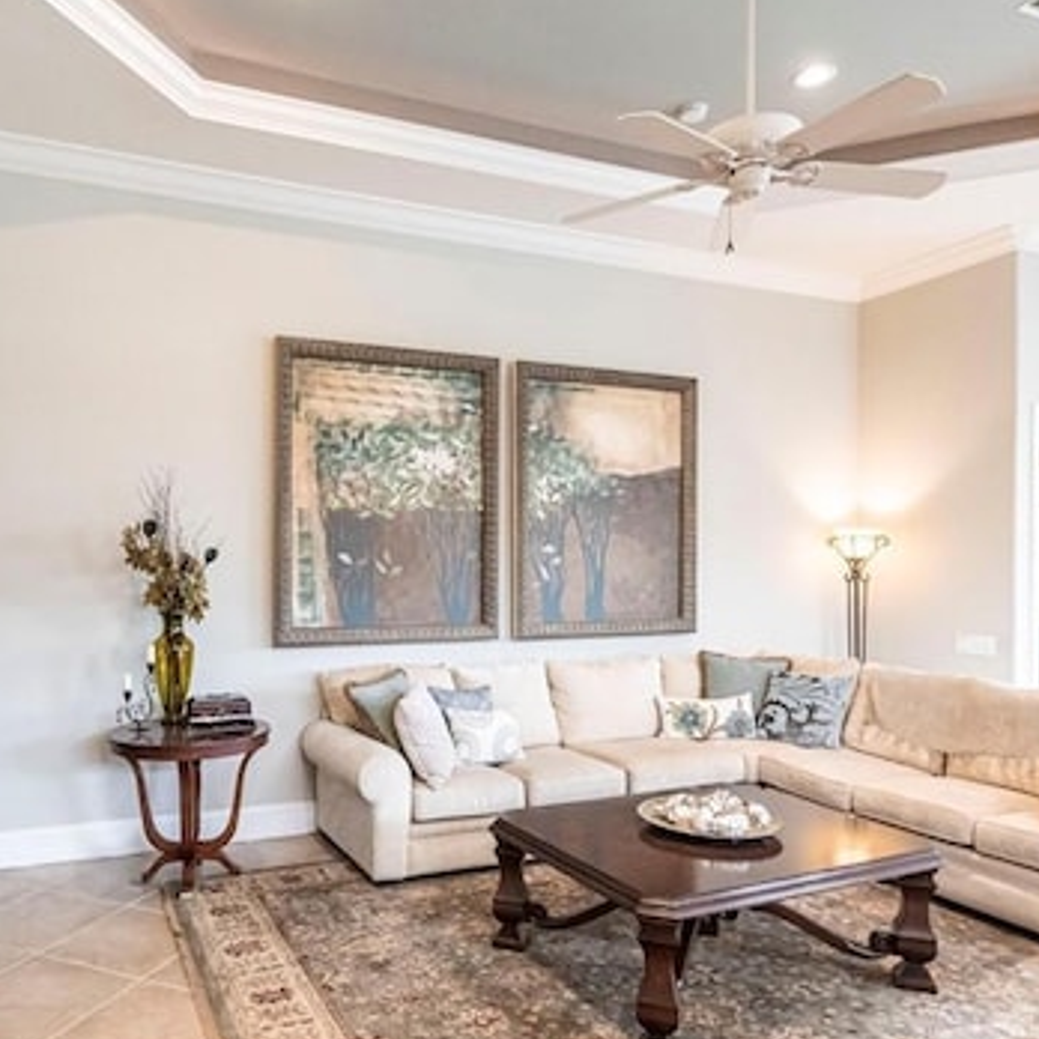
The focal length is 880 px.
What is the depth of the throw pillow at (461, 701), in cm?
425.0
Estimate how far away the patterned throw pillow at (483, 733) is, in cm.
416.2
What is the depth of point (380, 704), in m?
4.152
